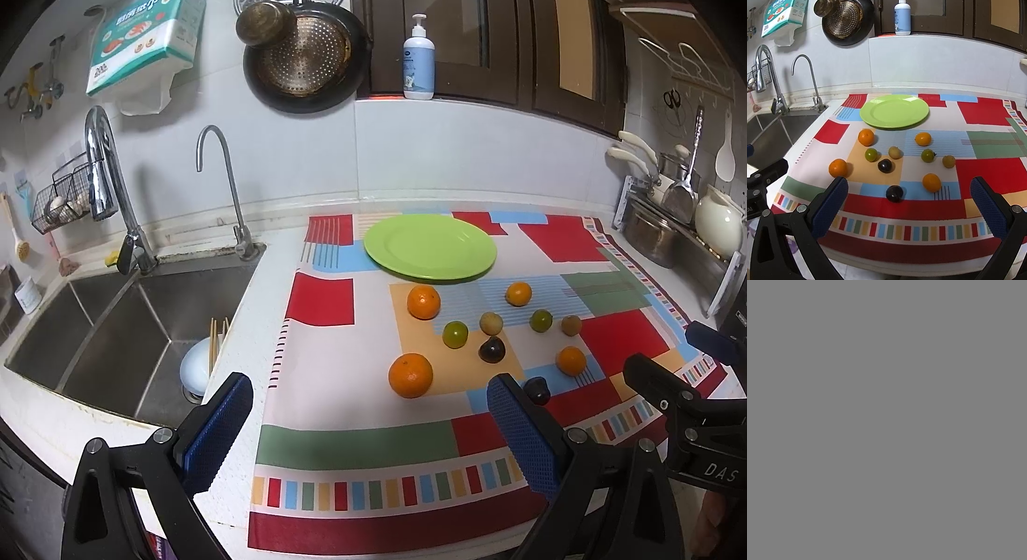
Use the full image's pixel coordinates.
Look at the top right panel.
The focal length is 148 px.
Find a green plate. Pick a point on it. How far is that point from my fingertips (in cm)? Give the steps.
Where the fingertips would meet: pixel (910, 173), depth ≈ 12.9 cm
Green plate: pixel (880, 123), depth ≈ 40.2 cm
Forward = object depth - fingertip depth = 40.2 - 12.9 = 27.3 cm
Right of the fingertips ≈ -7.9 cm
Down from the fingertips ≈ -6.1 cm
Total distance = sqrt(forward^2 + right^2 + down^2) = sqrt(27.3^2 + (-7.9)^2 + (-6.1)^2) = 29.1 cm
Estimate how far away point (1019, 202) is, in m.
0.206
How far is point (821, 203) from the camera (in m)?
0.067
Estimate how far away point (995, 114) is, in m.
0.477
